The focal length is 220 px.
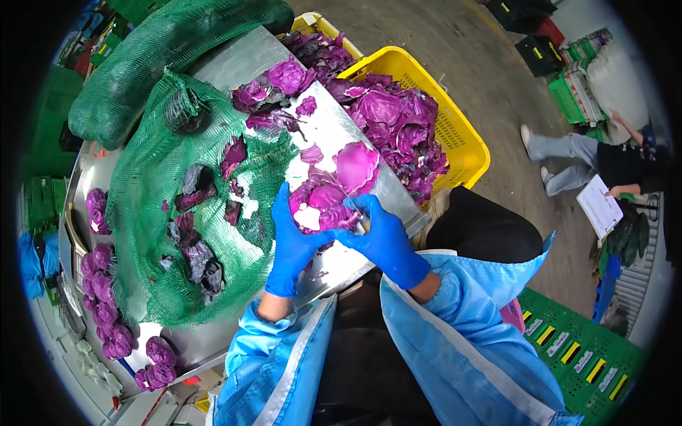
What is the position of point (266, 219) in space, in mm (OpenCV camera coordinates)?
(-154, 14, 388)

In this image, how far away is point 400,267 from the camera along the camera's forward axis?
0.31 meters

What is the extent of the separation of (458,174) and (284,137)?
72.5 centimetres

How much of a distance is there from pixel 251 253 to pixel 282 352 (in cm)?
25.9

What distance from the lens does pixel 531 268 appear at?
244 millimetres

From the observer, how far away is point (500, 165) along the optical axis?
129.3 cm

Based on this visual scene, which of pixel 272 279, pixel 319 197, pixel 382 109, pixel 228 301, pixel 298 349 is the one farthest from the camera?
pixel 382 109

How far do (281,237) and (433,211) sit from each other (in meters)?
0.47

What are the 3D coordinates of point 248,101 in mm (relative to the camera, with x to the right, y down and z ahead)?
(-231, -256, 418)

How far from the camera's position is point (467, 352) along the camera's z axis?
17.3 cm

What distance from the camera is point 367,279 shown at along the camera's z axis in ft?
1.37

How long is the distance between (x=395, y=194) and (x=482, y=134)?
4.229ft

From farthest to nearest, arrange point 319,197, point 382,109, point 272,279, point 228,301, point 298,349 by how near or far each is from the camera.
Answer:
1. point 382,109
2. point 228,301
3. point 319,197
4. point 272,279
5. point 298,349

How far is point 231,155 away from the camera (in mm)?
426

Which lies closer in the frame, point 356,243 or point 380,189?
point 356,243

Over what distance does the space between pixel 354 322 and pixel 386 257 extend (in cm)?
11.0

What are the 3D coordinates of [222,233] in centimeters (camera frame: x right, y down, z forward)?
(-28.4, 4.9, 43.3)

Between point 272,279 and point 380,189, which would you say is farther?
point 380,189

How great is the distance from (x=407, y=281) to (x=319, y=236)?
15.2cm

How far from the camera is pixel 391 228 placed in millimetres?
330

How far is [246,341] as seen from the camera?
281 millimetres

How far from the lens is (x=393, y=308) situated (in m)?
0.27

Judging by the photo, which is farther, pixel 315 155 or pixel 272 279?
pixel 315 155
